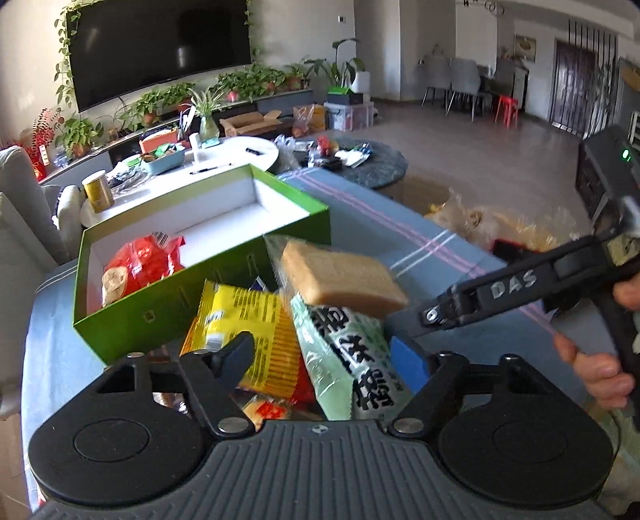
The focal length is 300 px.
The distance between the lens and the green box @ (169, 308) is 0.24 m.
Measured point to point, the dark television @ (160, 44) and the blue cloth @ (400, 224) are 2.48 m apart.
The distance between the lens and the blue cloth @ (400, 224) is 0.38 m.
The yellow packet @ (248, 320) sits 0.20 m from the camera.
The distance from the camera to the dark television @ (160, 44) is 1.60 m.
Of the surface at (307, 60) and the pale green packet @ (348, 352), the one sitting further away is the surface at (307, 60).
